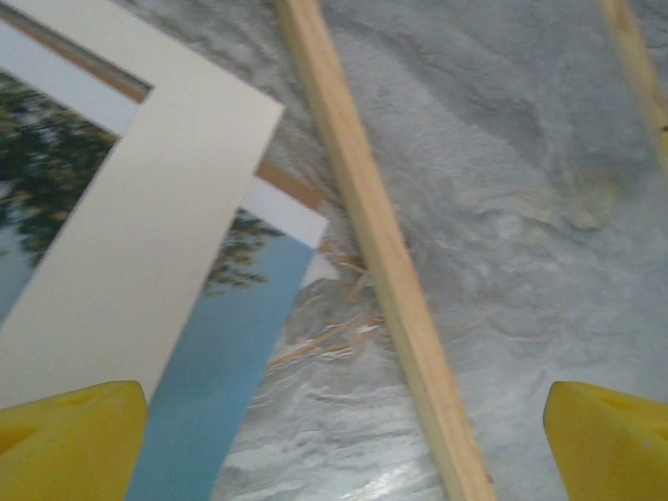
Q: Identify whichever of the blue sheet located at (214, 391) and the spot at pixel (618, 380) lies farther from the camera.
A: the spot at pixel (618, 380)
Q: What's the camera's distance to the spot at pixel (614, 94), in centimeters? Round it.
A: approximately 34 cm
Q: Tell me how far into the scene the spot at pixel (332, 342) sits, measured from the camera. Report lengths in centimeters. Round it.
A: approximately 18 cm
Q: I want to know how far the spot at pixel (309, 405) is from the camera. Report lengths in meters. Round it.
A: approximately 0.17 m
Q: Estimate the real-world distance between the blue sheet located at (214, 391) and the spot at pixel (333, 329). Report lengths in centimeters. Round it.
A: approximately 6 cm
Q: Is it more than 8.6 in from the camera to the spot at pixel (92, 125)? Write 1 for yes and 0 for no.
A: 0
